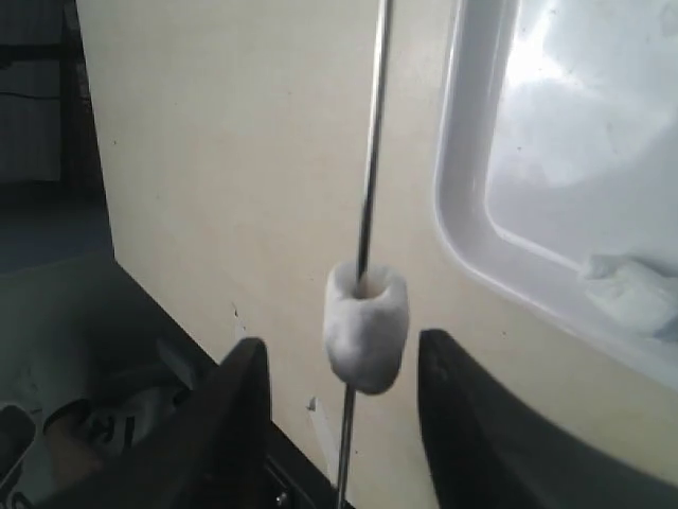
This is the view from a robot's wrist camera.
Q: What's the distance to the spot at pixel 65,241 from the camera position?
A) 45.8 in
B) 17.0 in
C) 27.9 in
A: A
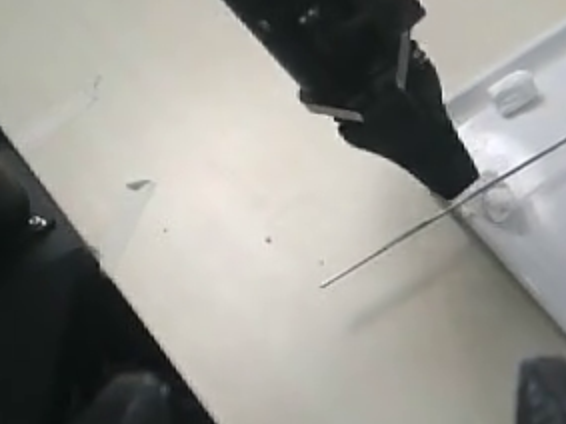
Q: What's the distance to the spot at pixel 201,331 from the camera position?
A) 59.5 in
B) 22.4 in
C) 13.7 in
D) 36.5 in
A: B
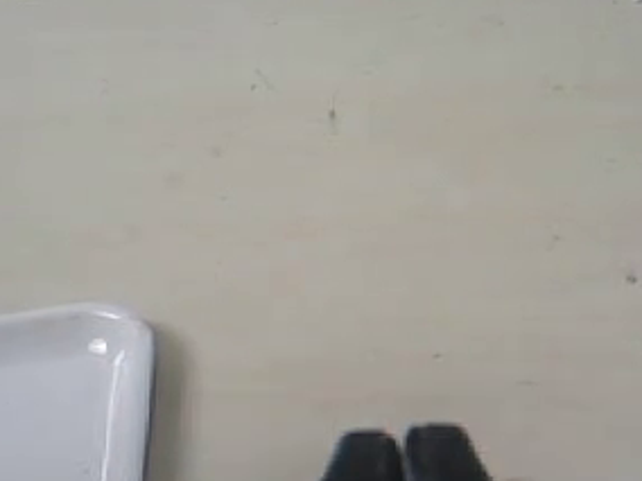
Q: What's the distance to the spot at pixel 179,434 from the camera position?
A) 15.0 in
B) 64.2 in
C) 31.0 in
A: A
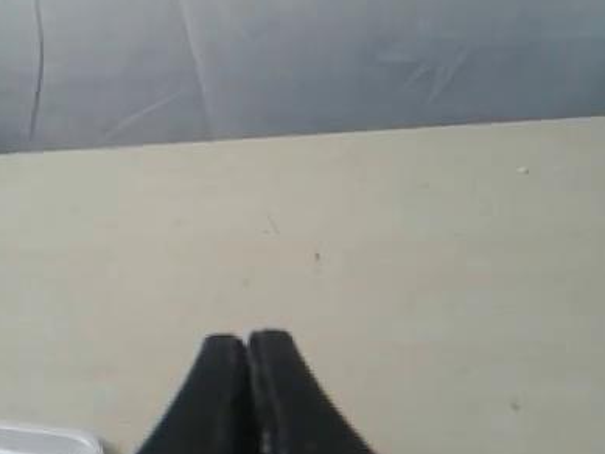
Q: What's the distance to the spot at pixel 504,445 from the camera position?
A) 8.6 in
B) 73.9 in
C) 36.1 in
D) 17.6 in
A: D
